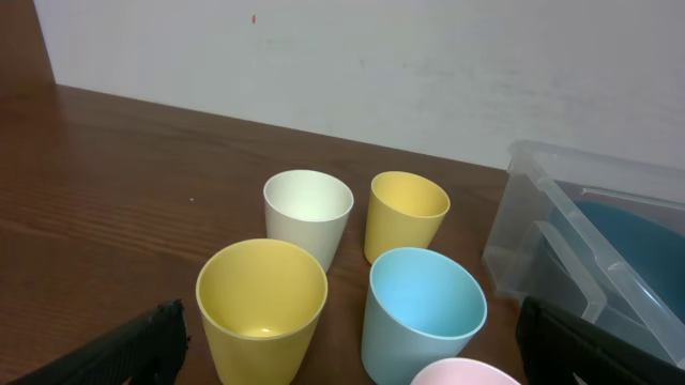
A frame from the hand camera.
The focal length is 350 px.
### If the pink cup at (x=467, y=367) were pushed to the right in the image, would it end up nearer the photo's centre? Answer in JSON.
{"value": "no"}

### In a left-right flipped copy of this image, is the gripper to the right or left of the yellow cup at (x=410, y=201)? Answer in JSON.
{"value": "right"}

